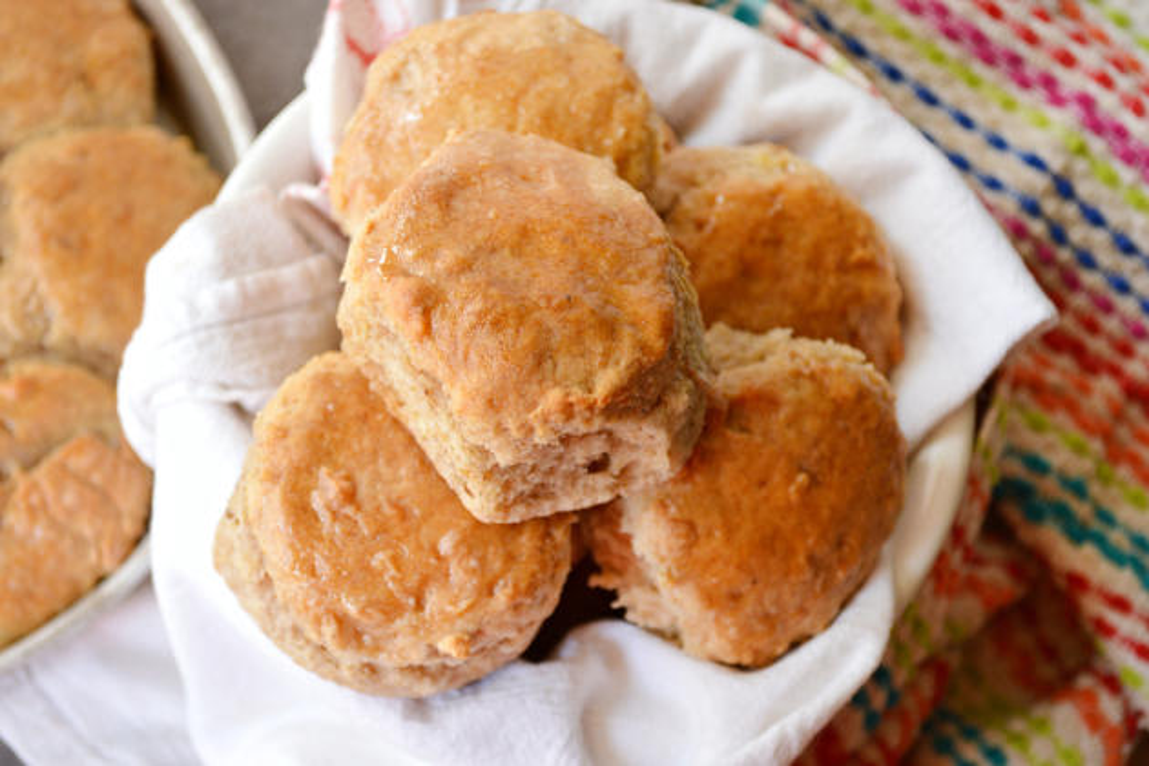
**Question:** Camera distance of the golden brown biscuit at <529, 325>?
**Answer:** 30.6 centimetres

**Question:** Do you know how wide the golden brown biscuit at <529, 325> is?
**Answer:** 7.1 centimetres

